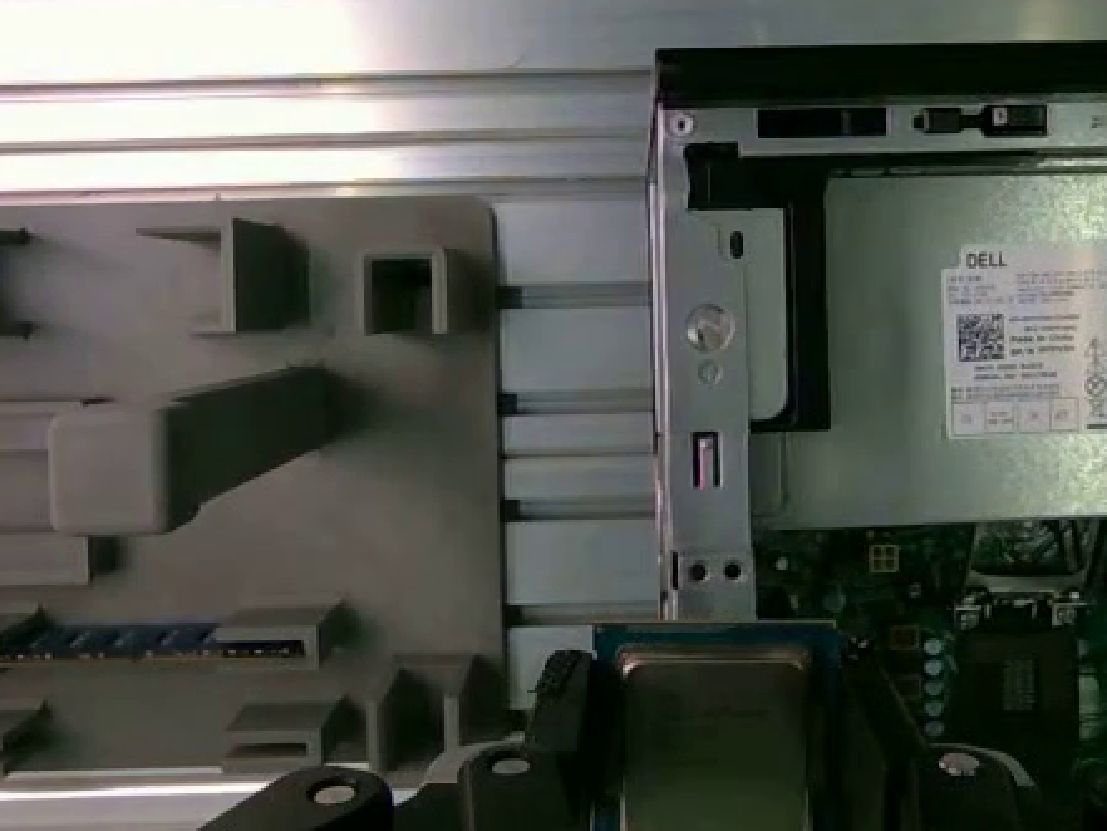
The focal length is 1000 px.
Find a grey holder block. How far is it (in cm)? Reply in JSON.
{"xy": [141, 465], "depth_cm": 22.4}
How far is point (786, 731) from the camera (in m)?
0.15
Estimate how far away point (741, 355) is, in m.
0.20
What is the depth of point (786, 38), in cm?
37.3
